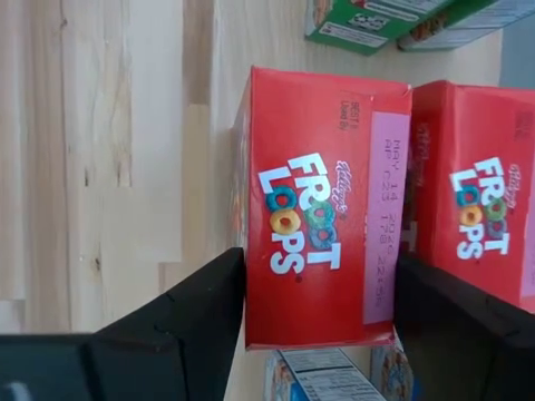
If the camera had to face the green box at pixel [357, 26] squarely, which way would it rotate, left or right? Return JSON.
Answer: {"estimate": "right"}
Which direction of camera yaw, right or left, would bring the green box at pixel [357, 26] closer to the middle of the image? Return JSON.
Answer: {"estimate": "right"}
